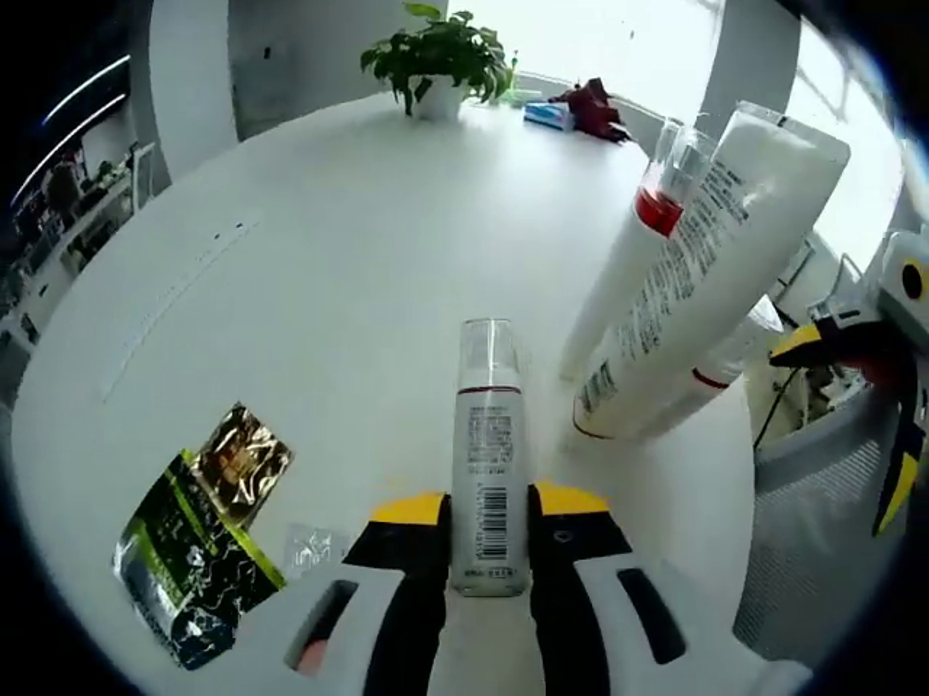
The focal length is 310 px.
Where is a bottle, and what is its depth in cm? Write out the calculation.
Position in the image: (488, 450)
Edges: (453, 457), (526, 457)
Size in pixels = 526 - 453 = 73 px
Actual size ≈ 2.8 cm
Distance = focal length * actual size / size in pixels = 310 * 2.8 / 73 = 11.9 cm
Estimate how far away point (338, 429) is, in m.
0.163
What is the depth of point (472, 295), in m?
0.240
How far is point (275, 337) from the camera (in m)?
0.195
